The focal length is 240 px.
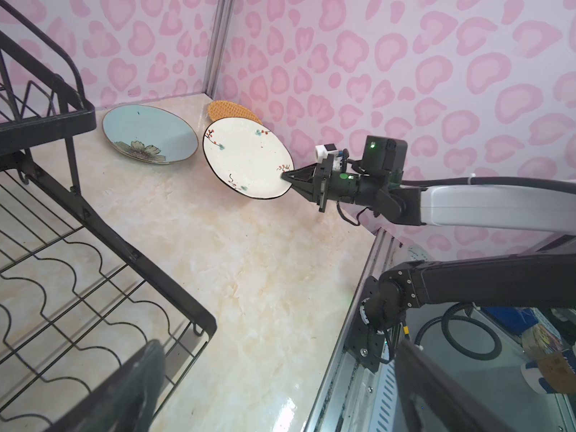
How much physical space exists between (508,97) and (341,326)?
56.6 cm

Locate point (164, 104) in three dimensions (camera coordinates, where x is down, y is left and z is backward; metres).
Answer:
(-0.299, 0.354, -0.675)

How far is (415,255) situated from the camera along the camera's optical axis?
27.59 inches

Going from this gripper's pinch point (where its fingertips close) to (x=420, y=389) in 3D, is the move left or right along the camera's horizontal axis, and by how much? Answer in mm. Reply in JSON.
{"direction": "right", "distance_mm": 48}

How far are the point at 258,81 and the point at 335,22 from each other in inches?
10.71

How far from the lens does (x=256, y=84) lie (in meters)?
0.770

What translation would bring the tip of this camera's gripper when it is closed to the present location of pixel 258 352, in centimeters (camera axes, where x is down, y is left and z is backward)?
(15.2, 4.3, -28.8)

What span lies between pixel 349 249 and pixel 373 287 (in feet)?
0.346

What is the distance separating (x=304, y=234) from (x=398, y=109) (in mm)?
384

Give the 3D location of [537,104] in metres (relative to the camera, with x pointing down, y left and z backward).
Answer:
(-0.212, -0.505, -0.513)

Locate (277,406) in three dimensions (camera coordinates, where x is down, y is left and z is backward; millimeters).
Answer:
(259, 16, -349)

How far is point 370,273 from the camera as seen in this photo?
0.611 meters

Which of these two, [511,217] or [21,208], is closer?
[511,217]

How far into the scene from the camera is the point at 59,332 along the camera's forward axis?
28.2 centimetres

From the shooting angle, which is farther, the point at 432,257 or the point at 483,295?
the point at 432,257

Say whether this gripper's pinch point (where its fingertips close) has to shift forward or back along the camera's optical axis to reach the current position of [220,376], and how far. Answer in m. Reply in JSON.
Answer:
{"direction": "forward", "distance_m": 0.246}

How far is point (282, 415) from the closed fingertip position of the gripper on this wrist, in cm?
33.2

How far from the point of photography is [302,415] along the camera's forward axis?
358 millimetres

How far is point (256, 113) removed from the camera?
0.815m

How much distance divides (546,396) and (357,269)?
0.539 metres

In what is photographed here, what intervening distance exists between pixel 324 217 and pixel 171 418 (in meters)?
0.506

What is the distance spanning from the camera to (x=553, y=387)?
1.938 ft

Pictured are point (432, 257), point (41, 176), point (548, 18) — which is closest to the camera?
point (41, 176)

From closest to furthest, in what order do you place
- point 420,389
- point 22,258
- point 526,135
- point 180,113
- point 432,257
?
point 420,389 < point 22,258 < point 526,135 < point 180,113 < point 432,257

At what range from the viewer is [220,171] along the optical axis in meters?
0.483

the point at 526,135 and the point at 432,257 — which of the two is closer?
the point at 526,135

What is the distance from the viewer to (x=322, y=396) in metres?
0.385
